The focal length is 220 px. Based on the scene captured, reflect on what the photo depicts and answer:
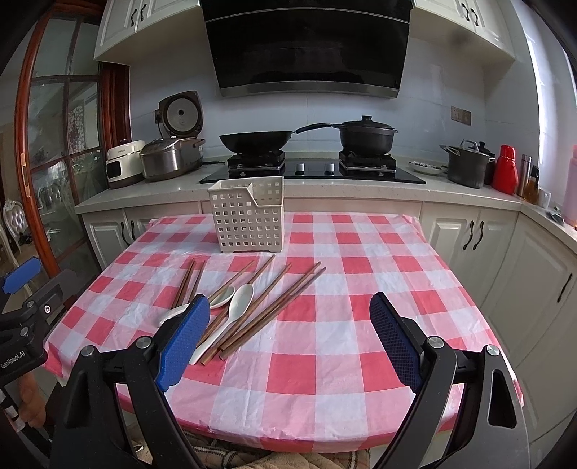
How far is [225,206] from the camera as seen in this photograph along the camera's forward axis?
1.430ft

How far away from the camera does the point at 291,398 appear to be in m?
0.20

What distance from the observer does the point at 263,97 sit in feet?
3.35

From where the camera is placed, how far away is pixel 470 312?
0.899 ft

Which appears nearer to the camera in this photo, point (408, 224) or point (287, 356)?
point (287, 356)

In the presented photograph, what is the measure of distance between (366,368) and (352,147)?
79.4 centimetres

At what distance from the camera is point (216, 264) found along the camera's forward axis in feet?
1.47

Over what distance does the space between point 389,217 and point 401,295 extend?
363 millimetres

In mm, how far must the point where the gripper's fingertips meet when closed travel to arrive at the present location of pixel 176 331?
70

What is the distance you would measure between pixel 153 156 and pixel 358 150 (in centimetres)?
87.6

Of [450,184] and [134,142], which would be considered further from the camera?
[134,142]

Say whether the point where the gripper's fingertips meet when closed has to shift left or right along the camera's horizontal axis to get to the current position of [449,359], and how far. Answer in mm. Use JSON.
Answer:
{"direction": "right", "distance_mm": 56}

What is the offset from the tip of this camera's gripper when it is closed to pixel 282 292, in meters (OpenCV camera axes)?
(-0.014, 0.054, 0.238)

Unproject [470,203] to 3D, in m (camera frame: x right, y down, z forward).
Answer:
(0.657, -0.129, 0.607)

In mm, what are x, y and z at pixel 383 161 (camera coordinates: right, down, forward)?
(370, -305, 790)

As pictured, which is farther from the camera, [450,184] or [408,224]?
[450,184]

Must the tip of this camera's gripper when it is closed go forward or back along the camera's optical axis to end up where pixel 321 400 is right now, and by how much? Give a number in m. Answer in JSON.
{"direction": "forward", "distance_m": 0.069}

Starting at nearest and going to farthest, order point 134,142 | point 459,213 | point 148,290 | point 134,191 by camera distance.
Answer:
point 148,290, point 459,213, point 134,191, point 134,142

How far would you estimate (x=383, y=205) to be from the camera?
2.146ft

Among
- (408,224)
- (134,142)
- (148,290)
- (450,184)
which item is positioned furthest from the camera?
(134,142)

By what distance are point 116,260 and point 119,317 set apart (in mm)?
245

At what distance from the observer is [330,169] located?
2.339 ft

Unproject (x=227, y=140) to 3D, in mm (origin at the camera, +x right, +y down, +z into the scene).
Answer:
(-248, -395, 808)

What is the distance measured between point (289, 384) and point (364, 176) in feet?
2.26

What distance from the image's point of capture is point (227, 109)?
1057 millimetres

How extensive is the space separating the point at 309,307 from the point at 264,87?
104.4 centimetres

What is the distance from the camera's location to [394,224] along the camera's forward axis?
0.59 m
